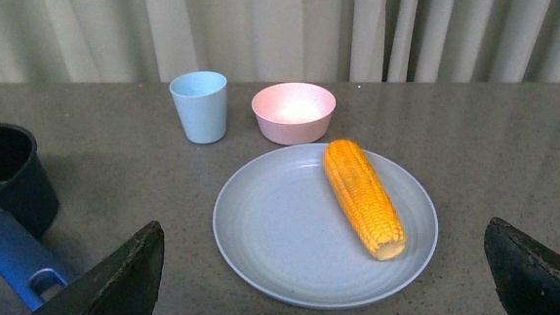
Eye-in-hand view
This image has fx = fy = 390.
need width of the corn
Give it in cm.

4.8 cm.

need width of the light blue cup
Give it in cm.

6.7 cm.

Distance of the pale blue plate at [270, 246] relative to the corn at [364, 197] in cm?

10.6 cm.

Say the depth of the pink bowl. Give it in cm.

60.7 cm.

